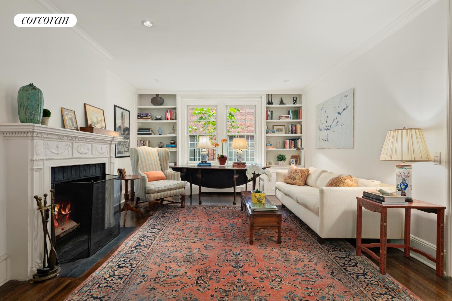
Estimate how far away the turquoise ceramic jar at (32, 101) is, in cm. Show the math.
Opposite edges: (31, 82), (31, 123)
Physical size ~ 32.5 cm
Apparent size = 123 - 82 = 41 px
Focal length ~ 240 px
Depth = focal length * physical size / apparent size = 240 * 32.5 / 41 = 190.2 cm
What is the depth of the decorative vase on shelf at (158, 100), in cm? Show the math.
Opposite edges: (150, 100), (164, 100)
Physical size ~ 33.3 cm
Apparent size = 164 - 150 = 14 px
Depth = focal length * physical size / apparent size = 240 * 33.3 / 14 = 570.9 cm
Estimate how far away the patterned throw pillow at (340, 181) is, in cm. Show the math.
Opposite edges: (326, 184), (358, 184)
Physical size ~ 38.6 cm
Apparent size = 358 - 326 = 32 px
Depth = focal length * physical size / apparent size = 240 * 38.6 / 32 = 289.5 cm
